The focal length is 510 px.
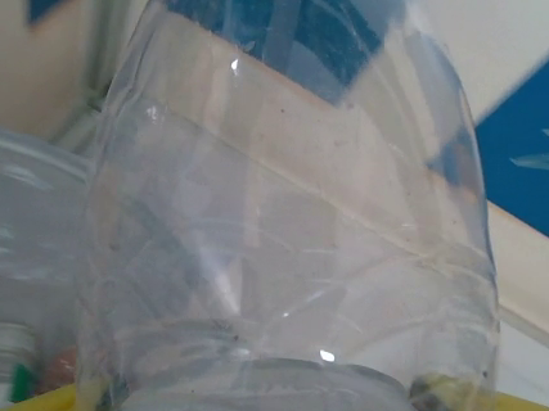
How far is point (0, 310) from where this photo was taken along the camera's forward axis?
293mm

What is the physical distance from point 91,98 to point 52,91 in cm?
6.5

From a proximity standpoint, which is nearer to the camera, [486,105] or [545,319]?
[486,105]

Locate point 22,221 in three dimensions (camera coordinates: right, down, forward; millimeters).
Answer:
(-118, 7, 232)

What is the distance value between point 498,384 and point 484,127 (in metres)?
0.319

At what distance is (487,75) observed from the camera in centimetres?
47.8

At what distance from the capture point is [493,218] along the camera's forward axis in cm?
59.7

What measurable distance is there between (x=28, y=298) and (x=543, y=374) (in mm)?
632

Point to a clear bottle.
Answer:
(287, 229)

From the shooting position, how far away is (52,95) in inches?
22.26

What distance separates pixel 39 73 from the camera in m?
0.509

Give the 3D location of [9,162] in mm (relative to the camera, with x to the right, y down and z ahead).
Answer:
(-118, -19, 221)

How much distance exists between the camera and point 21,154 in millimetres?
221

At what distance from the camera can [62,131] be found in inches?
22.76

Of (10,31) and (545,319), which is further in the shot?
(545,319)

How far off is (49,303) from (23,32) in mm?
278

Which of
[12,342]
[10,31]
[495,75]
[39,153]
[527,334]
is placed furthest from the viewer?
[527,334]

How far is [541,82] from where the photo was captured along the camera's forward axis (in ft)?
1.528
